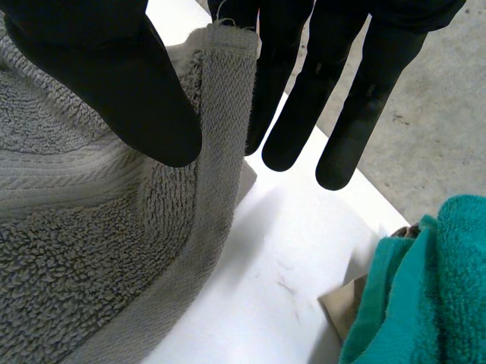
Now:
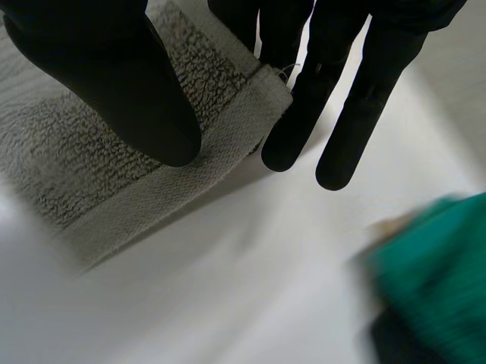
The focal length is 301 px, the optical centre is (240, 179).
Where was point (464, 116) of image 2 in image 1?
[369, 141]
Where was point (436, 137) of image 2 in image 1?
hidden
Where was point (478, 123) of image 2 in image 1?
[383, 147]
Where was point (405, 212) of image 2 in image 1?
[352, 259]
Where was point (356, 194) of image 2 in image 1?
[296, 255]
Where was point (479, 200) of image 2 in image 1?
[430, 232]
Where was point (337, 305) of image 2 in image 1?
out of view
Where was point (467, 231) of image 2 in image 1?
[442, 280]
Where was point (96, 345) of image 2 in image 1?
out of view
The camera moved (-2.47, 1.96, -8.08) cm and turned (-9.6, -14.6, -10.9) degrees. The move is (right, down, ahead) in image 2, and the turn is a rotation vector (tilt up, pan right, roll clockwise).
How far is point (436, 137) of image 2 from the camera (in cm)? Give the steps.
Match in image 1: hidden, so can't triangulate
Depth: about 51.6 cm
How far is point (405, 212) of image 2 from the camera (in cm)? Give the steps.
Match in image 1: (352, 259)
Lens distortion: small
With the camera's turn undone = (352, 259) rotated by (9.6, 14.6, 10.9) degrees = (429, 243)
Shift in y = 243 - 212 = 31 px
Pixels from centre = 243 - 179 = 64 px
Depth = (focal length * move down - pixels from centre * move ahead) / shift = (301 * 1.96 - 64 * (-8.08)) / 31 = (589.96 - (-517.12)) / 31 = 1107.08 / 31 = 35.7 cm
